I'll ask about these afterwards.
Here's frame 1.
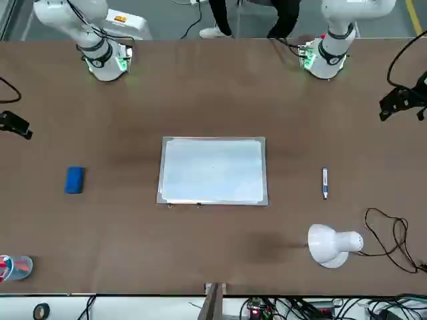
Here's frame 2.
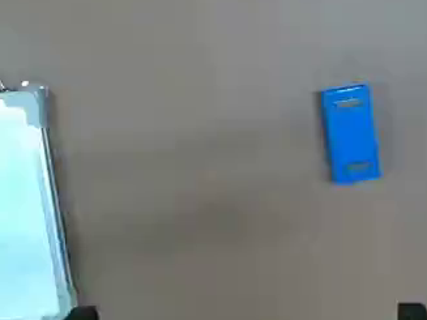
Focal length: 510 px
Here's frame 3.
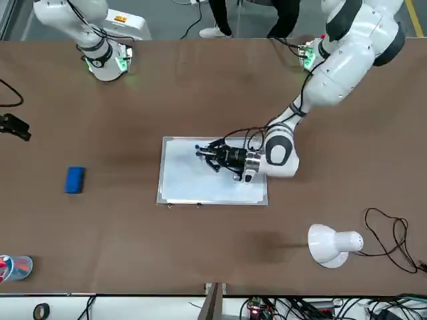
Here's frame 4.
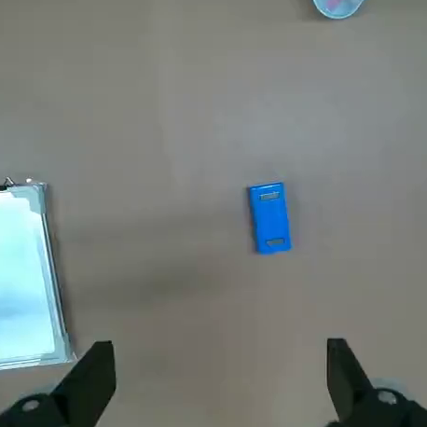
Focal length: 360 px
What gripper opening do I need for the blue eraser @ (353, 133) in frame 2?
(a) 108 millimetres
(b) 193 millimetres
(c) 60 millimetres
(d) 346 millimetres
(c)

